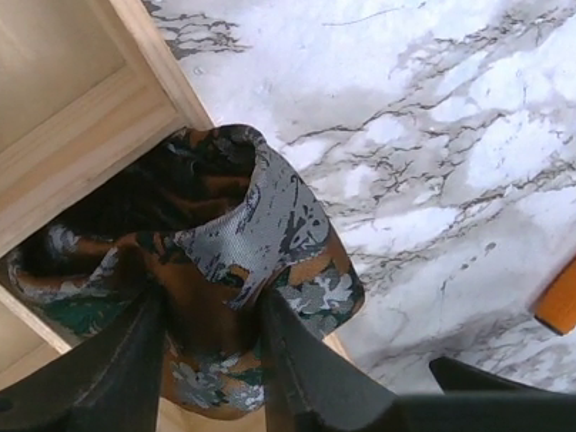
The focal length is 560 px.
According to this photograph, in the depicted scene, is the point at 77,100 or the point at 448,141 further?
the point at 448,141

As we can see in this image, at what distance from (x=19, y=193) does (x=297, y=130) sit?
118 millimetres

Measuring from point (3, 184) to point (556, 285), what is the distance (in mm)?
356

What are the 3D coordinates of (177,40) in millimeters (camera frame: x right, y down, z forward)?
(-38, -61, 192)

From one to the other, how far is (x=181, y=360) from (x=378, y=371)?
0.234 m

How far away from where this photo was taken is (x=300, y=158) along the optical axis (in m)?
0.242

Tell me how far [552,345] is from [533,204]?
0.161 metres

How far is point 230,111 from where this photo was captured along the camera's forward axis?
0.704ft

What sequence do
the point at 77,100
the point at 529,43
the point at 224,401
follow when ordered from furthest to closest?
1. the point at 529,43
2. the point at 77,100
3. the point at 224,401

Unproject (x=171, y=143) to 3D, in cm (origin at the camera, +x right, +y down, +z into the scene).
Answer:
(-3.2, -2.0, 15.1)

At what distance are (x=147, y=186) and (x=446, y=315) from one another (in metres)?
0.253

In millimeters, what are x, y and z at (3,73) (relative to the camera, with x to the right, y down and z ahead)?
(-89, -45, 168)

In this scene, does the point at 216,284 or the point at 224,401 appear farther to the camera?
the point at 224,401

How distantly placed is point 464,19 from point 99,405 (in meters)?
0.232

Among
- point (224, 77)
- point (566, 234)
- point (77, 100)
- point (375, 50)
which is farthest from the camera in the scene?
point (566, 234)

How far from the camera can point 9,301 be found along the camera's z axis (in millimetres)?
158

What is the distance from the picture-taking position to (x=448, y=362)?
1.194 feet

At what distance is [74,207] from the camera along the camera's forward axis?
156 millimetres

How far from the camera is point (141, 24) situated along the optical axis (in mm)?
131

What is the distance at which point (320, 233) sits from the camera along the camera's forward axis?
0.146m

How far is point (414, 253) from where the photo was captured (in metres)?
0.311

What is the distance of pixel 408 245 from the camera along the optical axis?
0.305m

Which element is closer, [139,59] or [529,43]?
[139,59]
